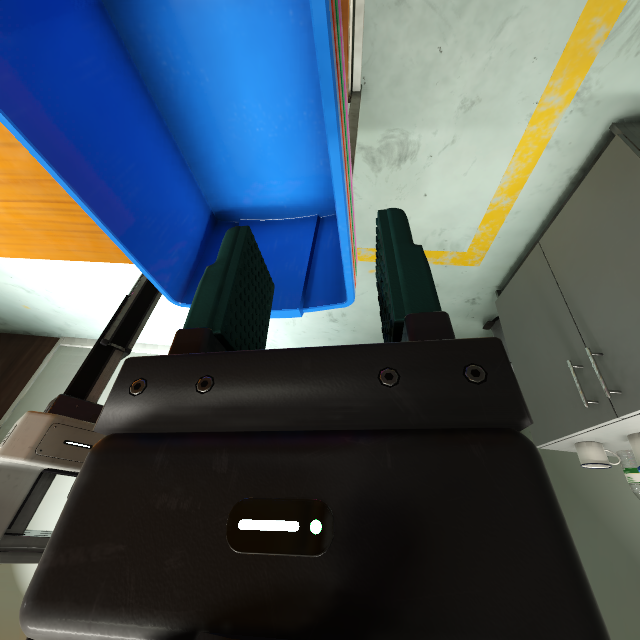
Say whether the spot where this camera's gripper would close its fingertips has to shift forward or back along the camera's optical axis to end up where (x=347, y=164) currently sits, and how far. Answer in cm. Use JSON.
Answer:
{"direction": "forward", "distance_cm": 8.1}

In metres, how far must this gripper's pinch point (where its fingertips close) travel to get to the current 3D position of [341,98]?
0.107

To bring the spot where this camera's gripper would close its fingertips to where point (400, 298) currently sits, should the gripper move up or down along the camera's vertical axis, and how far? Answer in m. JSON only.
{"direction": "down", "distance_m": 0.024}

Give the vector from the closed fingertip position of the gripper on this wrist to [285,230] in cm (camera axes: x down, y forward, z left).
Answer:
(-8.5, 23.9, 4.4)

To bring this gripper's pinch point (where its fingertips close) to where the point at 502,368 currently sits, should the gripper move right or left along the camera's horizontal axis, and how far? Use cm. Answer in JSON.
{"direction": "right", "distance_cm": 3.9}

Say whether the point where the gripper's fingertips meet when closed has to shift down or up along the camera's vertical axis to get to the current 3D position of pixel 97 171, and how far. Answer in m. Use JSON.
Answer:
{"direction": "up", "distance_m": 0.092}

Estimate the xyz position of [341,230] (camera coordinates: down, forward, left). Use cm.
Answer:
(-6.8, 21.9, -1.6)

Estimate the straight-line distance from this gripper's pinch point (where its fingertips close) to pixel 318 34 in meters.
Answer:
0.100

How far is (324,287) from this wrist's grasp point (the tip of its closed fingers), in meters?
0.186

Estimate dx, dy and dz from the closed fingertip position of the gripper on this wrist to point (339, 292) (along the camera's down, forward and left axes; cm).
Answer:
(0.1, 17.4, -2.1)

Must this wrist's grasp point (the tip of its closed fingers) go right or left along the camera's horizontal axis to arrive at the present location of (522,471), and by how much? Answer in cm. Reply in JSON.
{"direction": "right", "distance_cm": 3.5}

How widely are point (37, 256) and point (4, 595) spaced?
281.0 centimetres

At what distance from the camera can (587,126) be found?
3.289 ft

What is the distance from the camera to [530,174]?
45.46 inches

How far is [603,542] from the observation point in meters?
1.381

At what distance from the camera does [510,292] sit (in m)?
1.518

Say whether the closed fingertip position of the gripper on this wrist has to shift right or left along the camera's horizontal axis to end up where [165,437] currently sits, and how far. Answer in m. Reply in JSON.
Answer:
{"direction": "left", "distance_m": 0.033}

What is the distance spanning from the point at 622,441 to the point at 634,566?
0.698 meters

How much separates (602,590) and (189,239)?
2.288 meters

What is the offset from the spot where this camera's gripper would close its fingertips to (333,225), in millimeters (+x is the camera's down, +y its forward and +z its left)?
(-87, 226, -17)
